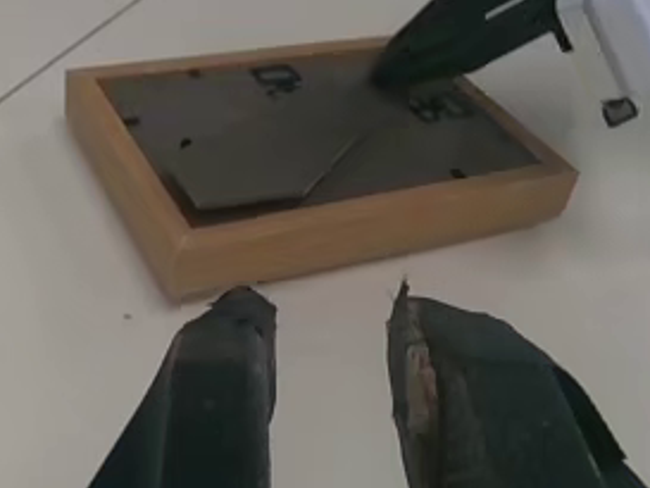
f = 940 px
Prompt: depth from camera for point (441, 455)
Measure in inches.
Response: 3.2 inches.

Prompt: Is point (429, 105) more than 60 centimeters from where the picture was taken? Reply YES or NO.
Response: NO.

